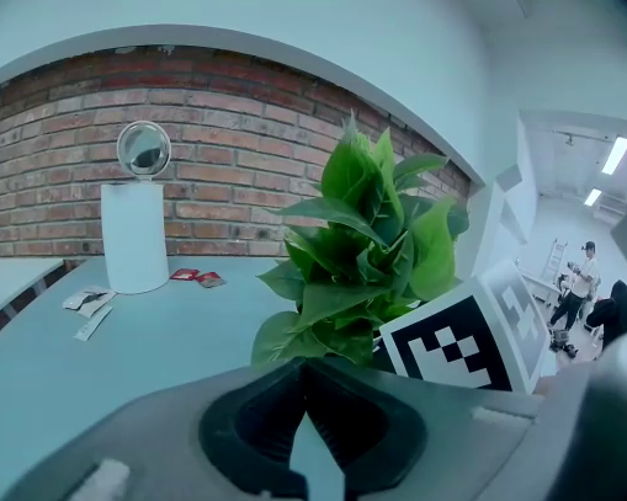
The camera's distance to pixel (396, 118) comes out to 735 mm.
The camera's distance to pixel (280, 244) comes out to 652 mm.
Pixel (191, 118) is more remote from the camera than pixel (251, 324) by 144 mm.
